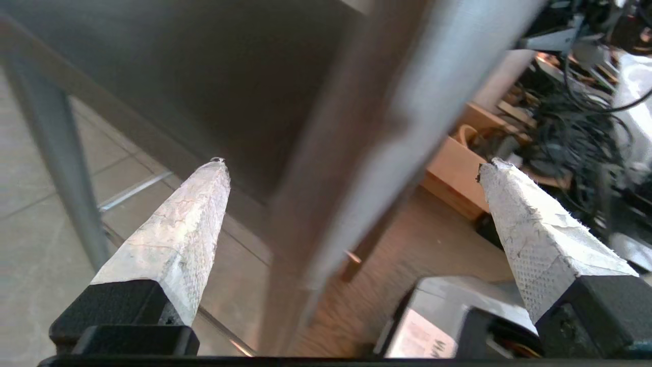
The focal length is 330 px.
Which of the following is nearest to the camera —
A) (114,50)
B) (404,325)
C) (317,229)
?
(317,229)

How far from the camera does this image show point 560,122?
976 mm

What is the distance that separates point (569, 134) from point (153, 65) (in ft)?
3.532

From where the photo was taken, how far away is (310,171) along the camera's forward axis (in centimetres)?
17.5

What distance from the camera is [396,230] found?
1.032 metres

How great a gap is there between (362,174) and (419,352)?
46.3 cm

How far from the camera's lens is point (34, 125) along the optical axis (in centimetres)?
36.9

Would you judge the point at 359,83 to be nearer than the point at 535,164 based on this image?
Yes

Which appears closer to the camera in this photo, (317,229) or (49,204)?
(317,229)

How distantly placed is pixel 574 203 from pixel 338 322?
68.7 cm

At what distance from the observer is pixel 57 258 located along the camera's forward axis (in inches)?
26.68

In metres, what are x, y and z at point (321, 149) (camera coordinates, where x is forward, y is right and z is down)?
(0.165, -0.003, -0.019)

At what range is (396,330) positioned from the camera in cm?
53.5

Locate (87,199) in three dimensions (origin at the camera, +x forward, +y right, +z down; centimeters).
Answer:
(47.8, -35.3, 1.8)

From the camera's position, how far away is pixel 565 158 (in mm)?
901

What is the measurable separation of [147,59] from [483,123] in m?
1.111

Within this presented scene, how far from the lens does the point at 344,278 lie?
0.854 m

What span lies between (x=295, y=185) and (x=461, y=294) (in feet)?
1.749

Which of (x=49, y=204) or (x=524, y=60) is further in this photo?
(x=524, y=60)

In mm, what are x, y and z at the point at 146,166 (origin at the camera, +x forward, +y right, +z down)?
(908, -503, -58)

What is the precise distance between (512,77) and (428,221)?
1.834 feet

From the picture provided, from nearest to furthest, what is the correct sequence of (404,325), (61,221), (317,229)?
(317,229) → (404,325) → (61,221)

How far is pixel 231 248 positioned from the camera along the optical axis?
2.677 feet
